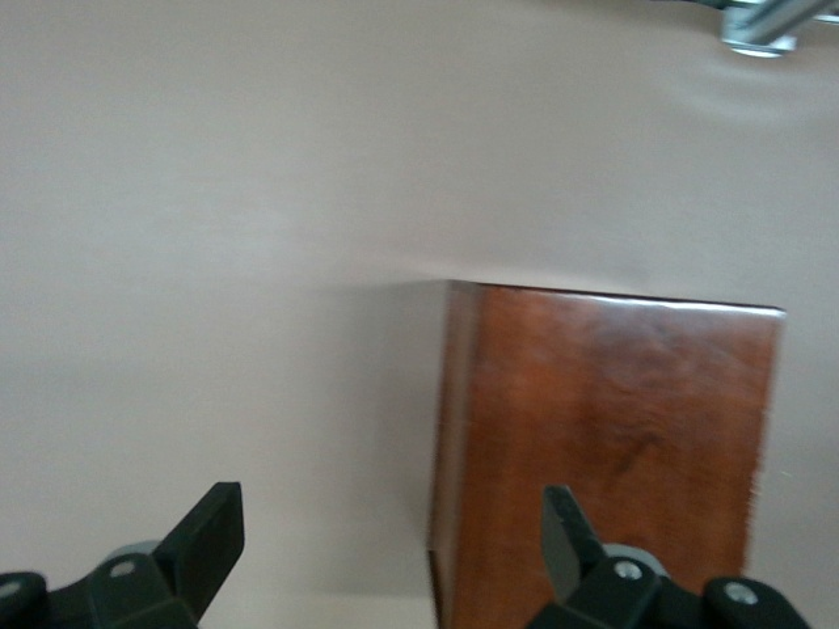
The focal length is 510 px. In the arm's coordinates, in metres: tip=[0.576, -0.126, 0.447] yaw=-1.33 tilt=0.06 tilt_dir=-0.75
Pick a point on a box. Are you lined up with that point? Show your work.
Box: at (602, 446)
Spot straight below the gripper: (396, 351)
Offset right in the picture ≈ 0.170 m
Offset up in the picture ≈ -0.058 m
Picture right, in the arm's axes = (cos(yaw), sin(yaw)) = (cos(-1.33), sin(-1.33)) = (0.238, -0.971)
Picture up, in the arm's axes = (-sin(yaw), cos(yaw)) = (0.971, 0.238)
Move = offset right × picture right + offset up × picture up = 0.170 × (0.238, -0.971) + (-0.058) × (0.971, 0.238) = (-0.016, -0.179) m
Goal = tip + move = (0.576, -0.126) + (-0.016, -0.179) = (0.560, -0.305) m
Length of the move = √((-0.016)² + (-0.179)²) = 0.180 m
Lined up (within 0.02 m)? 0.180 ≥ 0.02, so no
